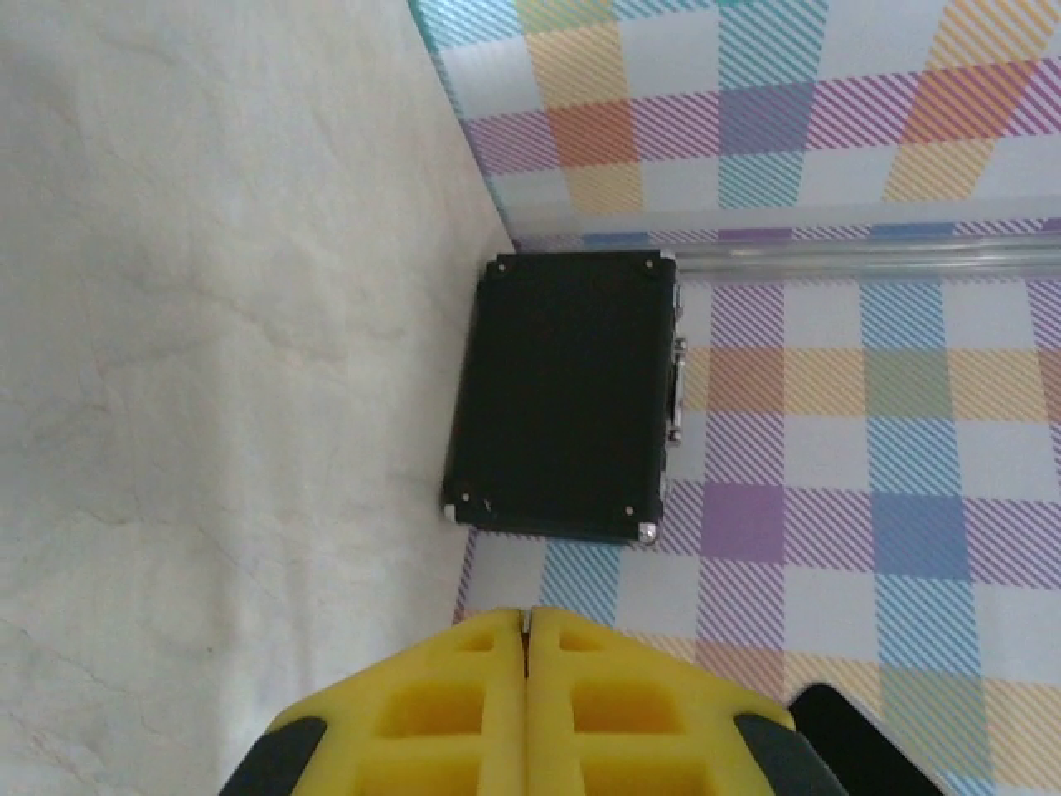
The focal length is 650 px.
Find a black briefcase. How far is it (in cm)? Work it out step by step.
Pixel: (569, 402)
Opposite edges: (554, 534), (581, 253)
Size in pixels = √((581 - 554)² + (534 - 253)²) = 282 px
Physical size ≈ 29.4 cm
Distance from the camera = focal length · physical size / size in pixels = 650 · 29.4 / 282 = 67.8 cm
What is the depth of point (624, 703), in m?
0.07
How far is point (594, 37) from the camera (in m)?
0.60
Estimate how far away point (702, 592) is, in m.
0.71
